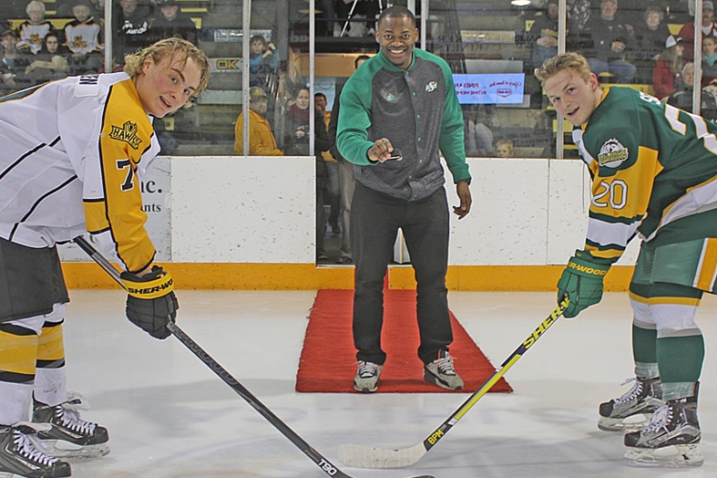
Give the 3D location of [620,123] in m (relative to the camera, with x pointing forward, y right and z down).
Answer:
(2.39, 0.66, -0.29)

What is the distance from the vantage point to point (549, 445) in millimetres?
2656

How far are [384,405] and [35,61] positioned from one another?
14.0 feet

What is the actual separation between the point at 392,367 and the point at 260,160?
2.64 metres

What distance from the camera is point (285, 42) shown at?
620cm

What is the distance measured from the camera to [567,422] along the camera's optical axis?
2919mm

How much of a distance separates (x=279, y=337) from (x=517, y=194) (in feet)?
7.34

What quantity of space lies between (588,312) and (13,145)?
3685 millimetres

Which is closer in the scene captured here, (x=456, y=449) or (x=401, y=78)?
(x=456, y=449)

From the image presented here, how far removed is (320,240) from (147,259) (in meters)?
4.15

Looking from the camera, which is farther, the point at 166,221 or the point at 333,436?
the point at 166,221

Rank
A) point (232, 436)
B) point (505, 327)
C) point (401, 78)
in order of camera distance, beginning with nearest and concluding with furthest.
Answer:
point (232, 436), point (401, 78), point (505, 327)

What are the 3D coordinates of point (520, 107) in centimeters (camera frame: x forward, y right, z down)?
(623, 106, -86)

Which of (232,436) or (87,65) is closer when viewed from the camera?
(232,436)

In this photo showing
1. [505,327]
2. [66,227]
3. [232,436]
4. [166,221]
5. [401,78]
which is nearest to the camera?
[66,227]

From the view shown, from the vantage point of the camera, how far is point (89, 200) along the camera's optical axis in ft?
6.70

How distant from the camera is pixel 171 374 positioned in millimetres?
3577

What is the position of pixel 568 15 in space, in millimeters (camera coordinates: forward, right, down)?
(6224, 1378, -1458)

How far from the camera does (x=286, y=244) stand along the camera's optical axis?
237 inches

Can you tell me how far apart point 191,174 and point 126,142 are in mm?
3982

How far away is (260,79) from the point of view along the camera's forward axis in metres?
6.15

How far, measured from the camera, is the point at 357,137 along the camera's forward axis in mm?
3244

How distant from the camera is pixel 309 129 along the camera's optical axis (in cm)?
616
